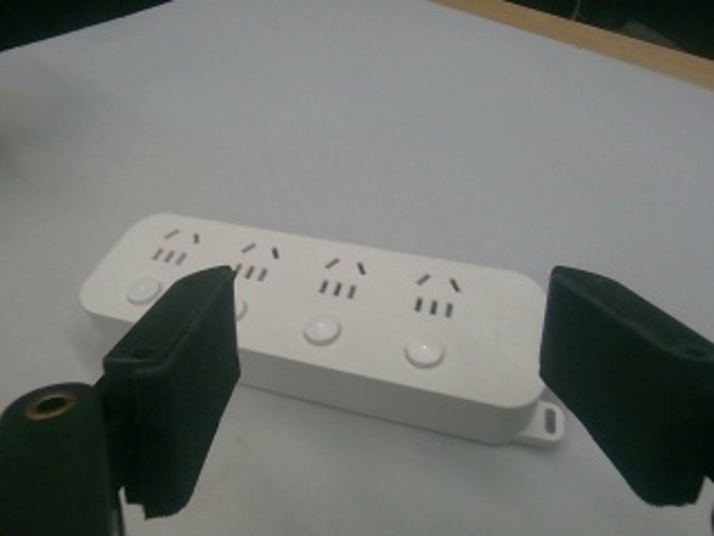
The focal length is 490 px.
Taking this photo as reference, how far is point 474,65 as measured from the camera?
425mm

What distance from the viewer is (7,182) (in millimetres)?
324

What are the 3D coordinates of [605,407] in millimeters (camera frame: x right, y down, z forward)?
(42, 24, 83)

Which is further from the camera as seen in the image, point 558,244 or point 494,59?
point 494,59

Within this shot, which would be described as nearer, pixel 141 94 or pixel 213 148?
pixel 213 148

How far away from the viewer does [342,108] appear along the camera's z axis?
1.248 ft

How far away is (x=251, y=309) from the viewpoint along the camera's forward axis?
208 mm

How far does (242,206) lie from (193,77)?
19.3 cm

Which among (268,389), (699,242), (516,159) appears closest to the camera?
(268,389)

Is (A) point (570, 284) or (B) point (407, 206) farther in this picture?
(B) point (407, 206)

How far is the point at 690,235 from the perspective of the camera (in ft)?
0.917

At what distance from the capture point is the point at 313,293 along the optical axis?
0.698 ft

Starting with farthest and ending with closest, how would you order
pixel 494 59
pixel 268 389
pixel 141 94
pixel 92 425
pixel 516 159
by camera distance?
pixel 494 59 → pixel 141 94 → pixel 516 159 → pixel 268 389 → pixel 92 425

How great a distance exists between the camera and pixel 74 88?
1.363 ft

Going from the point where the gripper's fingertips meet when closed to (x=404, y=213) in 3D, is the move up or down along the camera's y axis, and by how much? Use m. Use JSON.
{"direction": "up", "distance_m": 0.040}

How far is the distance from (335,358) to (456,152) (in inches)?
7.93

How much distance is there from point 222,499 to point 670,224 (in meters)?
0.279

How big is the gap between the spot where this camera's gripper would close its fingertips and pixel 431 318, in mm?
95

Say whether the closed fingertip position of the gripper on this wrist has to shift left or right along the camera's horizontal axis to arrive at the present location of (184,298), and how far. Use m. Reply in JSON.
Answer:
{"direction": "left", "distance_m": 0.034}

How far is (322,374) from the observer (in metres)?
0.192

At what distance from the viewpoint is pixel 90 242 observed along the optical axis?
0.925ft

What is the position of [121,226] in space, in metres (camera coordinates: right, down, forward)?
(-0.145, -0.025, 0.292)

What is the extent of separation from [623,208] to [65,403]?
1.019 feet

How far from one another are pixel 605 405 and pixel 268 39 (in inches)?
18.91

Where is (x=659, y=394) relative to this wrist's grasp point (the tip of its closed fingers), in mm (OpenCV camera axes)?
(40, 12, -40)

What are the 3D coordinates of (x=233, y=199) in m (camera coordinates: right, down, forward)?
(-0.079, -0.044, 0.307)

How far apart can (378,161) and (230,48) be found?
0.235m
